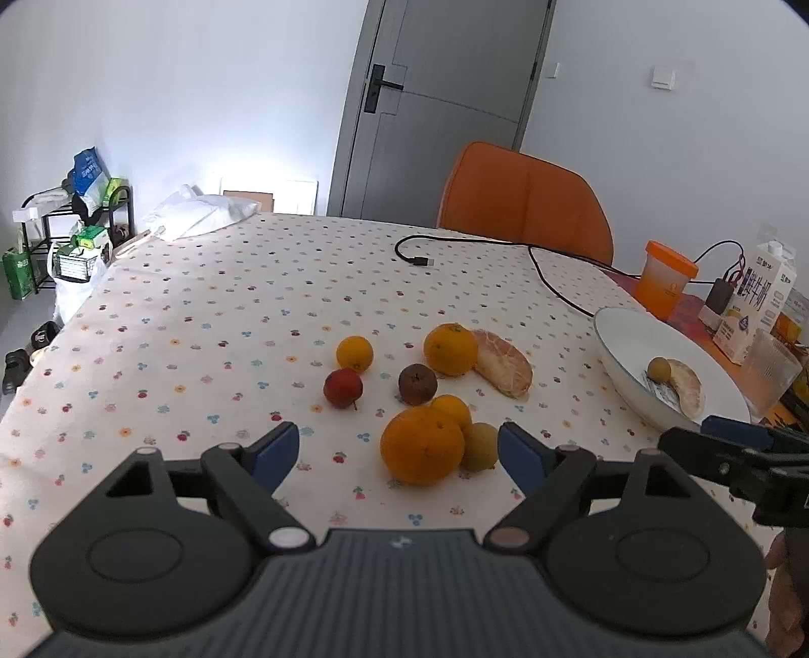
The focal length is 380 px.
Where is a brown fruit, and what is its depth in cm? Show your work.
Pixel: (417, 383)
Endpoints: (398, 385), (437, 385)
Apparent size = 437 - 398 = 39 px
Real size ~ 2.5 cm
Depth = focal length * real size / apparent size = 380 * 2.5 / 39 = 24.4 cm
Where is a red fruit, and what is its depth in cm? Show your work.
Pixel: (344, 388)
Endpoints: (322, 388), (363, 389)
Apparent size = sqrt((363 - 322)**2 + (389 - 388)**2) = 41 px
Real size ~ 2.4 cm
Depth = focal length * real size / apparent size = 380 * 2.4 / 41 = 22.2 cm
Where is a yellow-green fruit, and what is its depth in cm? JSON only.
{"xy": [481, 448], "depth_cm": 19.8}
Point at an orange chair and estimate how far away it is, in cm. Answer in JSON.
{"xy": [526, 203], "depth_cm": 82.1}
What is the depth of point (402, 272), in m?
0.413
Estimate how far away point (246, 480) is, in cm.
7.7
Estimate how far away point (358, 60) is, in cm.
129.0
